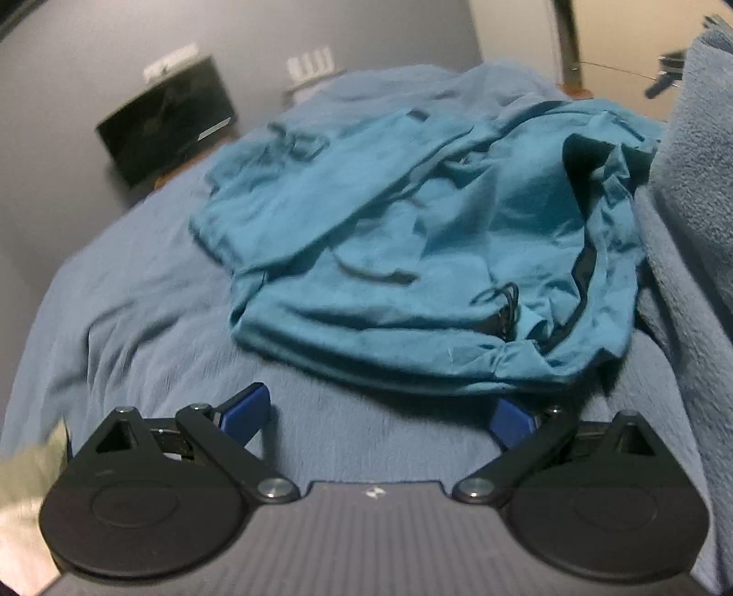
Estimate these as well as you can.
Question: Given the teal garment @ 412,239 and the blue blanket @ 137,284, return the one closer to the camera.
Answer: teal garment

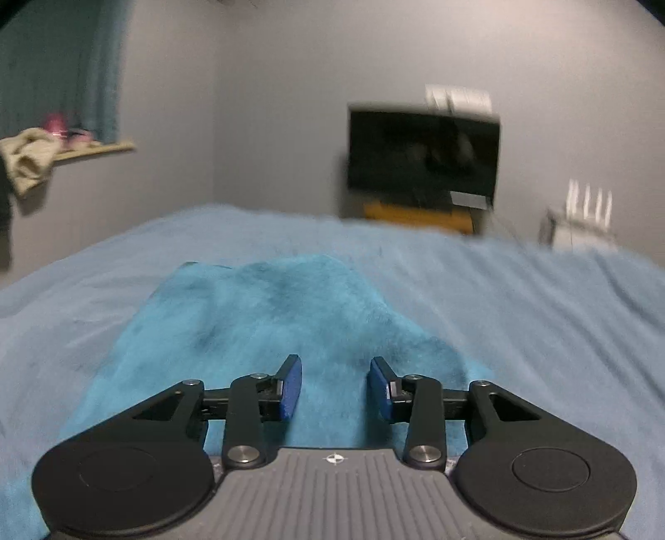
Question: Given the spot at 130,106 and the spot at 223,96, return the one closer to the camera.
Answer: spot at 130,106

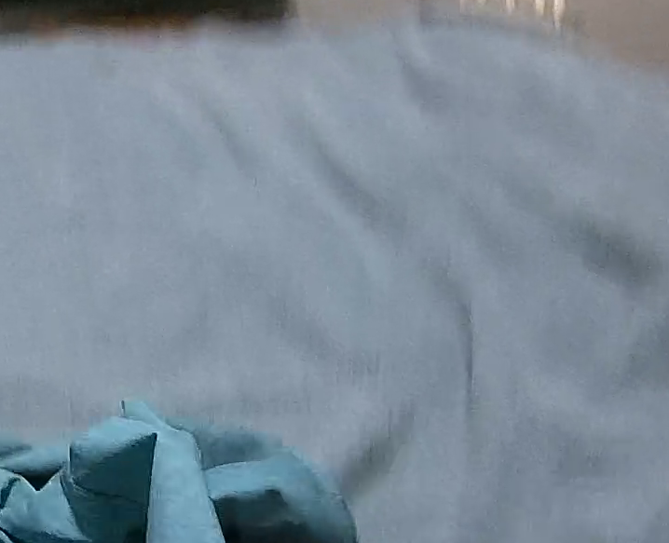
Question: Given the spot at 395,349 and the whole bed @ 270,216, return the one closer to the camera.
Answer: spot at 395,349

